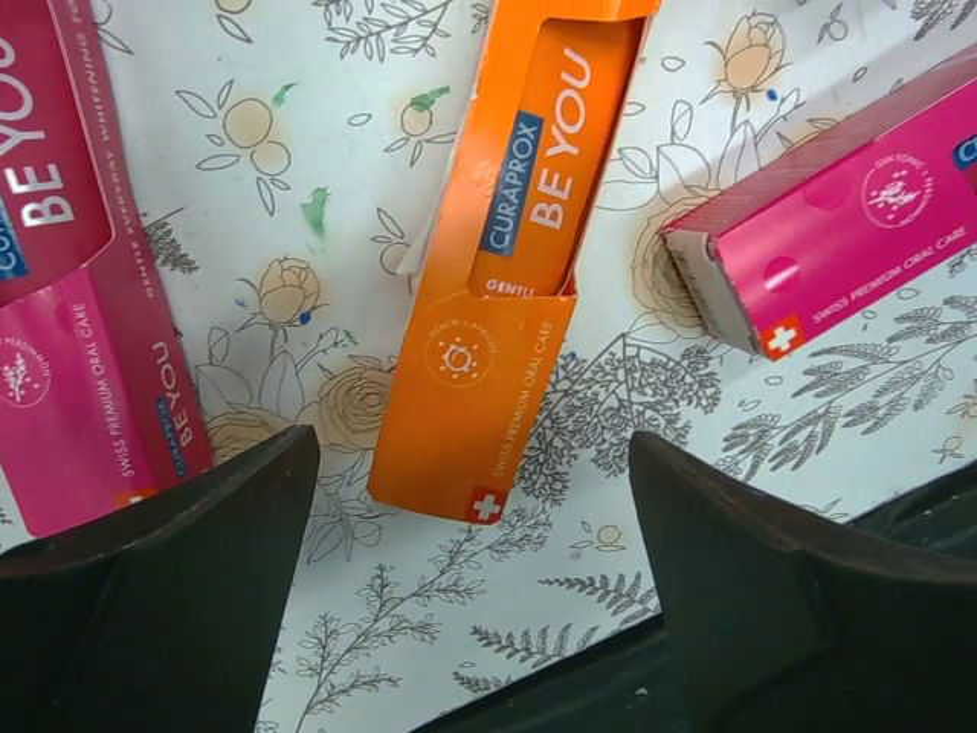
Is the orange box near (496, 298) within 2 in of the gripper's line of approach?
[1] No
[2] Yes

2

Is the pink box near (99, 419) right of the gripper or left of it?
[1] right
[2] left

2

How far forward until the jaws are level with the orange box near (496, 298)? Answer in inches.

0.8 in.

